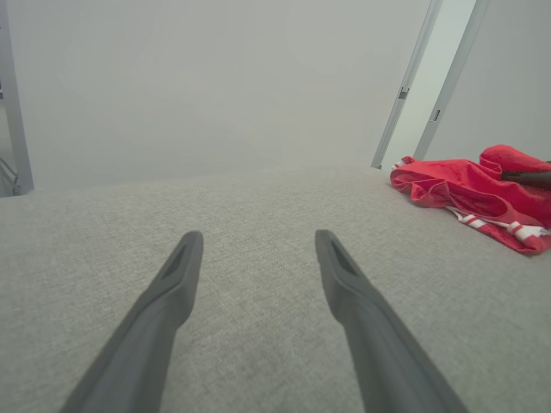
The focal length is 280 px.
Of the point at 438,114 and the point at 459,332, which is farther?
the point at 438,114

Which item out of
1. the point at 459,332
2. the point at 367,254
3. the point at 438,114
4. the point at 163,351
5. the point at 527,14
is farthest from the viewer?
the point at 438,114

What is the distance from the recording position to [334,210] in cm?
25.6

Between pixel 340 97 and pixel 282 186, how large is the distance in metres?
0.583

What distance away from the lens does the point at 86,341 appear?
97 mm

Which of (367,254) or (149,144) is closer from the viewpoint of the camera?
(367,254)

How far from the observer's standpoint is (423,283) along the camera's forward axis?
6.85 inches

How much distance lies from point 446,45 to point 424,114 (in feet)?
0.649

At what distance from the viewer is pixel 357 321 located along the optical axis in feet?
0.229

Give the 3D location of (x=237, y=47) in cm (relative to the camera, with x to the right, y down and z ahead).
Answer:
(-7.2, -30.1, 54.1)

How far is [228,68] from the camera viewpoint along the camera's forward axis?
21.63 inches

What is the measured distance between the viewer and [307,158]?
81.8 cm

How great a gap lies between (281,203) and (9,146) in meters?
0.427

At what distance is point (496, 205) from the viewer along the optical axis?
278 millimetres

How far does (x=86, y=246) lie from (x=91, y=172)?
0.405 m

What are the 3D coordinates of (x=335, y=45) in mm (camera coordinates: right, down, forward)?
(141, -384, 691)

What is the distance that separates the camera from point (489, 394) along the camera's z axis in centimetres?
11.1

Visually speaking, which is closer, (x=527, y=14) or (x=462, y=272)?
(x=462, y=272)

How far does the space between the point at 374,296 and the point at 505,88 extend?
934 millimetres

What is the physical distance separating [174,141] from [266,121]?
0.731ft

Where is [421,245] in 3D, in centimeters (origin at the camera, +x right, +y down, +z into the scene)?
(11.3, 3.0, 22.3)

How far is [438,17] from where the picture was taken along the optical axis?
2.835 ft

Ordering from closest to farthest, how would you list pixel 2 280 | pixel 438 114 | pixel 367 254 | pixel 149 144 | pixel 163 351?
pixel 163 351, pixel 2 280, pixel 367 254, pixel 149 144, pixel 438 114
